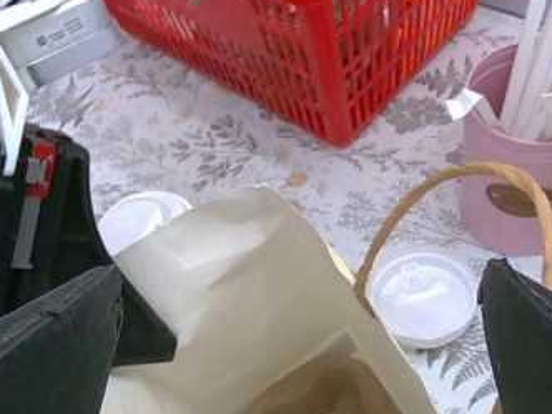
From the camera's point of view, which is nearer: the point at (423, 235) or the point at (142, 246)?

point at (142, 246)

How far is it from the takeout coffee seen at (421, 296) over to the point at (142, 246)? I need it in inches. Leave out the unit.

12.2

How far into the scene is the takeout coffee seen at (421, 296), counting from the camera? I need it in inches. Leave out the unit.

21.8

If I'm looking through this camera, how far away is the point at (162, 373)? I need it in inches. Leave out the unit.

13.7

depth of the point at (233, 73) relative to the point at (333, 29), how much more
I need it in inches. Leave out the unit.

7.2

Can you tell me which is farther away, the point at (207, 65) or the point at (335, 216)?

point at (207, 65)

